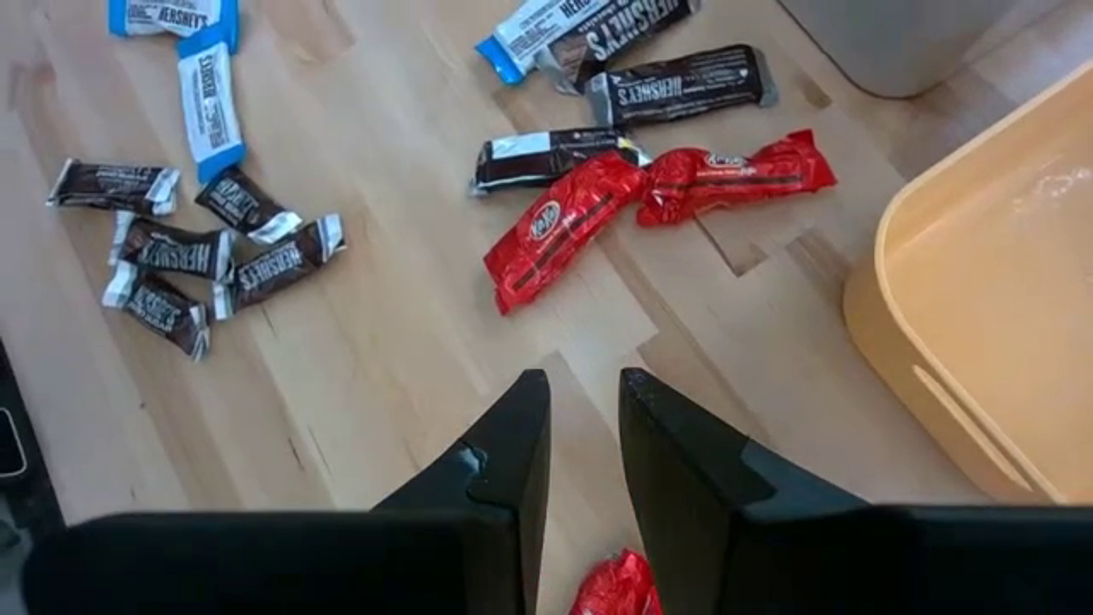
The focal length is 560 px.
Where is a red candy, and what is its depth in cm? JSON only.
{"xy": [701, 180], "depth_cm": 24.3}
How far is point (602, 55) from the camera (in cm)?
28.0
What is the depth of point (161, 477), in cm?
29.0
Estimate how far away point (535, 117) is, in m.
0.290
